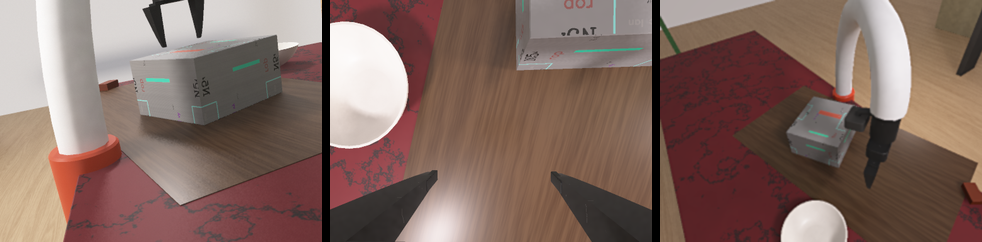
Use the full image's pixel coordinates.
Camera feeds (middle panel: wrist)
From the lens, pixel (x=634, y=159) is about 0.22 meters away.
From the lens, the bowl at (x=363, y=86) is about 0.23 meters away.
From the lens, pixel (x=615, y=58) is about 0.18 meters away.
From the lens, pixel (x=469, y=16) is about 0.22 meters away.
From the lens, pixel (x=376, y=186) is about 0.24 meters away.
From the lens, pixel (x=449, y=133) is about 0.23 meters away.
